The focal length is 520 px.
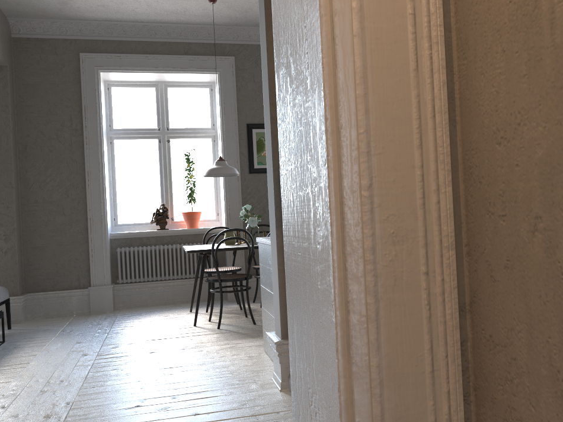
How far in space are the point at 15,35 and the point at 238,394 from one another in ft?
16.3

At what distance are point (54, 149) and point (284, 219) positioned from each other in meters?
5.47

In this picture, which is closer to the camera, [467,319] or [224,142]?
[467,319]

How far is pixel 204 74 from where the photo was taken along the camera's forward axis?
640cm

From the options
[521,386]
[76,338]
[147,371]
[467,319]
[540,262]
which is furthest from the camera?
[76,338]

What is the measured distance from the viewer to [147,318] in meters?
5.53

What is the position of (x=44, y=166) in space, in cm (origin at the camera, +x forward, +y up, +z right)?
(596, 50, -266)

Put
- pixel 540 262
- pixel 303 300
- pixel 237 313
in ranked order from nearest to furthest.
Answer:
pixel 540 262
pixel 303 300
pixel 237 313

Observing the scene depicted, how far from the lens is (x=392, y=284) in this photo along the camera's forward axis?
2.84 feet

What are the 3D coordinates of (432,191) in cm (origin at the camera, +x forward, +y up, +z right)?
(88, 3, 26)

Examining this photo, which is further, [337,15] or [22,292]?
[22,292]

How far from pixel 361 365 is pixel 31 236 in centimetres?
584

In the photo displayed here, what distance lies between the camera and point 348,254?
0.85 metres

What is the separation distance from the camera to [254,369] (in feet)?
11.5

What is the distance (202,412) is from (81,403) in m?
0.78

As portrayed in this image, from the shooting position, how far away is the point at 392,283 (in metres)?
0.86

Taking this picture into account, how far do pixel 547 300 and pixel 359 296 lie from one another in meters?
0.28

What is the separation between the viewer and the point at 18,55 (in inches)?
233

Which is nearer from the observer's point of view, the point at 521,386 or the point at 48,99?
the point at 521,386

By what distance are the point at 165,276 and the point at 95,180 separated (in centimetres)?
139

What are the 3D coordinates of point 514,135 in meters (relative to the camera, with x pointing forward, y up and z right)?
(0.79, 0.11, 0.35)

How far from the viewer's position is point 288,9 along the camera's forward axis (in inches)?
42.5

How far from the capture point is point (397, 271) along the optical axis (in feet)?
2.84
